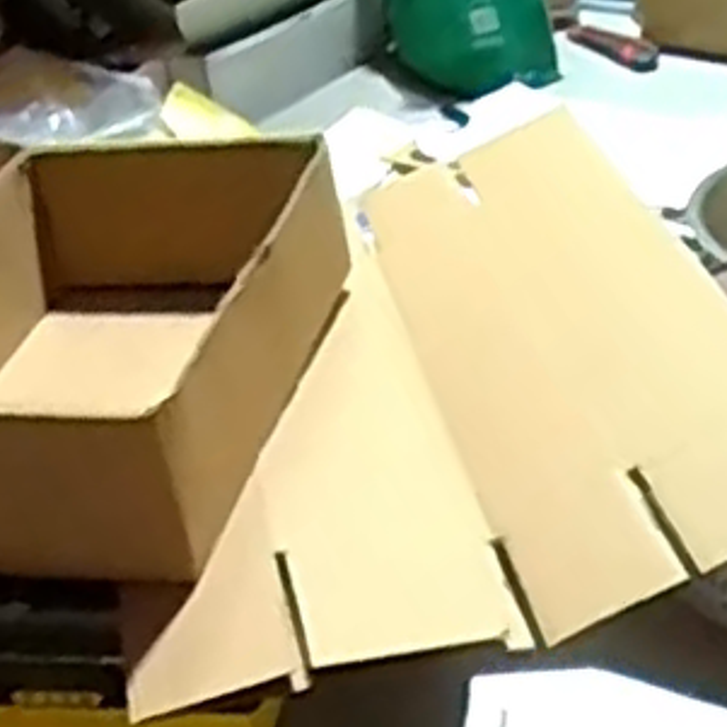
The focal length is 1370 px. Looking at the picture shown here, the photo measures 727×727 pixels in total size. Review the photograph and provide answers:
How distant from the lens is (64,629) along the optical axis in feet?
2.233

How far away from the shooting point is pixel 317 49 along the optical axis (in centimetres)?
147.9

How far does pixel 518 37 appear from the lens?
1.414 metres

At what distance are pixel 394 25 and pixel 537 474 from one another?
0.835m

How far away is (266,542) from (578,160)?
366 mm

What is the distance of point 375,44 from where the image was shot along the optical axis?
1.510 metres

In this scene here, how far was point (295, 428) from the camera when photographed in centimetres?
76.3

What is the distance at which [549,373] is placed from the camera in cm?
80.2

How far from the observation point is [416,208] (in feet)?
3.320

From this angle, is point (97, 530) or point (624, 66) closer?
point (97, 530)

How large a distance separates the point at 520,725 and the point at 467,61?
1.040 meters

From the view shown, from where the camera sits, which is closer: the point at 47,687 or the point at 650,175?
the point at 47,687

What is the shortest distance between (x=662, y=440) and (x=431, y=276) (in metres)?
0.294

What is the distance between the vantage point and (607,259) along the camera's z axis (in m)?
0.819

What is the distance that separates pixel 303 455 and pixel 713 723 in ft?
0.932

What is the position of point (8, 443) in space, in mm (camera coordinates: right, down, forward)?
(-165, 37, 646)

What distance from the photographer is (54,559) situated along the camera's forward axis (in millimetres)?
687

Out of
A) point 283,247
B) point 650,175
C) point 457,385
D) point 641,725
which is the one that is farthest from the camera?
point 650,175

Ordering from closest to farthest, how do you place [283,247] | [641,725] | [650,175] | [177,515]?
[641,725] → [177,515] → [283,247] → [650,175]

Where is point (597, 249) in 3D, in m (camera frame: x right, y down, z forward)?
(0.144, -0.070, 0.833)

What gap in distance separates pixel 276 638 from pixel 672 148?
944 millimetres

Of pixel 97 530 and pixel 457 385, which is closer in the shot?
pixel 97 530

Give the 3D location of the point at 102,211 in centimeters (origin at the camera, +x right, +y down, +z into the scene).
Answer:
(-16.5, -9.7, 87.8)
